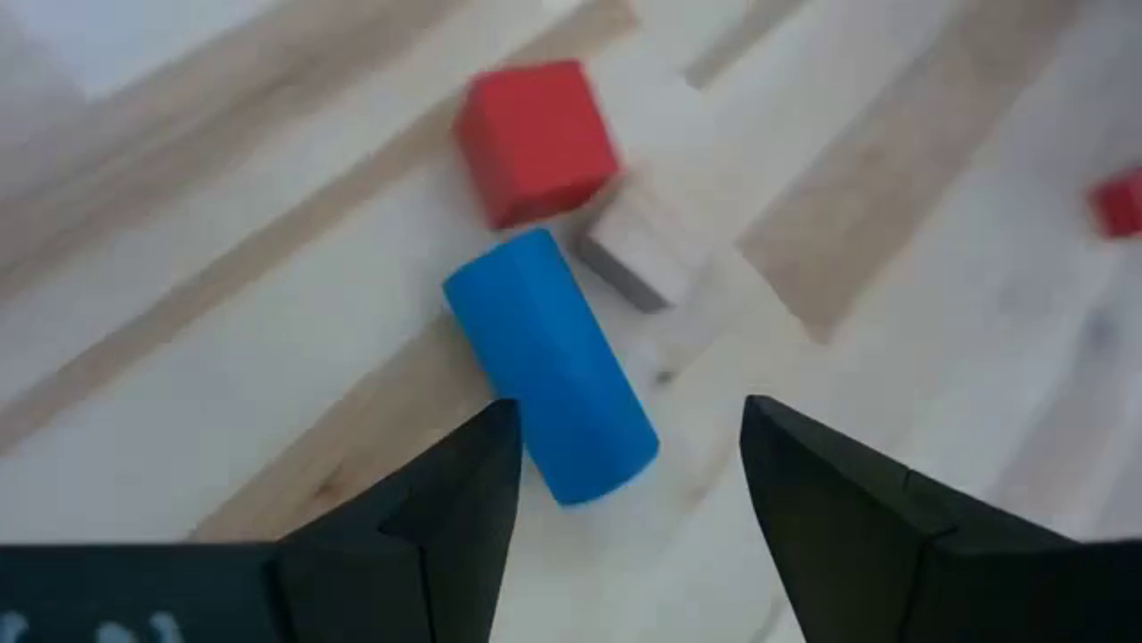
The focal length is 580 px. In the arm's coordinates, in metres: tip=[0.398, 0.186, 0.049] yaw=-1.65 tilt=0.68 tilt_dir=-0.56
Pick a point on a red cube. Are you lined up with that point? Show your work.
Red cube: at (534, 136)
Going straight down, the gripper lands at: (589, 432)
Gap right in the image: about -0.016 m
Gap up in the image: about 0.069 m
Image right, in the arm's axes = (cos(yaw), sin(yaw)) = (cos(-1.65), sin(-1.65)) = (-0.079, -0.997)
Image up, in the arm's axes = (-sin(yaw), cos(yaw)) = (0.997, -0.079)
Move = gap right * image right + gap up * image up = -0.016 * (-0.079, -0.997) + 0.069 * (0.997, -0.079) = (0.070, 0.011) m
Goal = tip + move = (0.398, 0.186) + (0.070, 0.011) = (0.468, 0.197) m
Distance to move = sqrt(0.070^2 + 0.011^2) = 0.071 m
Lined up (within 0.02 m)? 0.071 >= 0.02, so no
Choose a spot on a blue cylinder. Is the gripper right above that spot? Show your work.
Blue cylinder: at (548, 363)
Going straight down, the gripper lands at: (589, 432)
Gap right in the image: about -0.010 m
Gap up in the image: about 0.015 m
Image right, in the arm's axes = (cos(yaw), sin(yaw)) = (cos(-1.65), sin(-1.65)) = (-0.079, -0.997)
Image up, in the arm's axes = (-sin(yaw), cos(yaw)) = (0.997, -0.079)
Move = gap right * image right + gap up * image up = -0.010 * (-0.079, -0.997) + 0.015 * (0.997, -0.079) = (0.016, 0.009) m
Goal = tip + move = (0.398, 0.186) + (0.016, 0.009) = (0.414, 0.195) m
Distance to move = sqrt(0.016^2 + 0.009^2) = 0.018 m
Lined up (within 0.02 m)? 0.018 < 0.02, so yes
